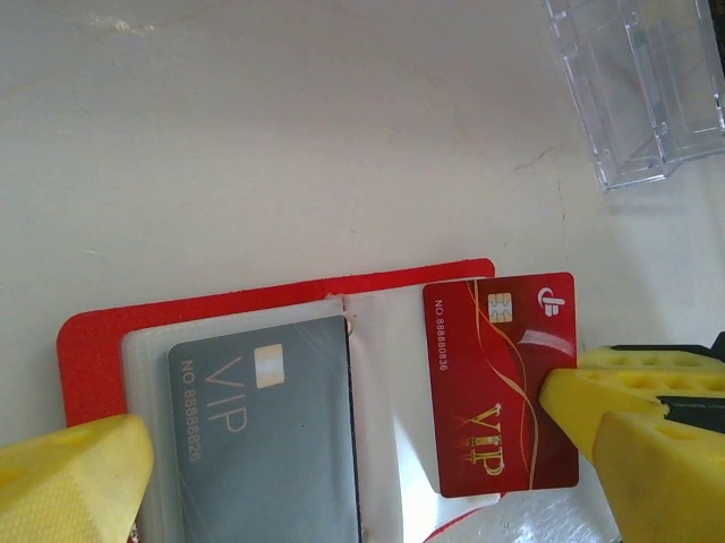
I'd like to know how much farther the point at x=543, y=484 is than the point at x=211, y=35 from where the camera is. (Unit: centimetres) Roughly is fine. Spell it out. Four centimetres
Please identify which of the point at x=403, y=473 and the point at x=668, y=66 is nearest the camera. The point at x=403, y=473
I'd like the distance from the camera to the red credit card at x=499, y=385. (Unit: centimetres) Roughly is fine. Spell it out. Seventeen centimetres
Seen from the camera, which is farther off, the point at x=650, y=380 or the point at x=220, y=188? The point at x=650, y=380
